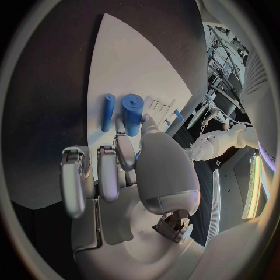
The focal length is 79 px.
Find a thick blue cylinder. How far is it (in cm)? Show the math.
Location: (132, 114)
Opposite edges: (122, 115), (142, 115)
Size in the image = 142 - 122 = 20 px
Real size ≈ 2.8 cm
Distance = focal length * real size / size in the image = 79 * 2.8 / 20 = 11.1 cm
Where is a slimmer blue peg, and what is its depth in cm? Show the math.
Location: (107, 112)
Opposite edges: (105, 131), (111, 94)
Size in the image = sqrt((111 - 105)^2 + (131 - 94)^2) = 37 px
Real size ≈ 4.8 cm
Distance = focal length * real size / size in the image = 79 * 4.8 / 37 = 10.2 cm
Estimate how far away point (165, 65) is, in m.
0.112
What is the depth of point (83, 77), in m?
0.064
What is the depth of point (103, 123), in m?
0.110
